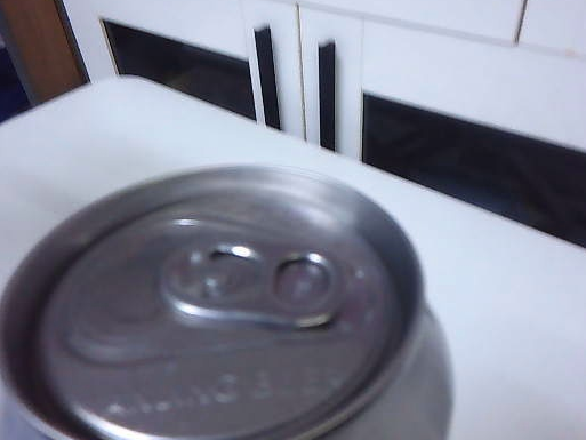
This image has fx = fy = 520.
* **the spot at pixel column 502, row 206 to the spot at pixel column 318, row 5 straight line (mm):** 246
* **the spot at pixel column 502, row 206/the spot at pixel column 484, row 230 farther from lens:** spot at pixel column 502, row 206
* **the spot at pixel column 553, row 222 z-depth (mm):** 448
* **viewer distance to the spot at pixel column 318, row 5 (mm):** 467
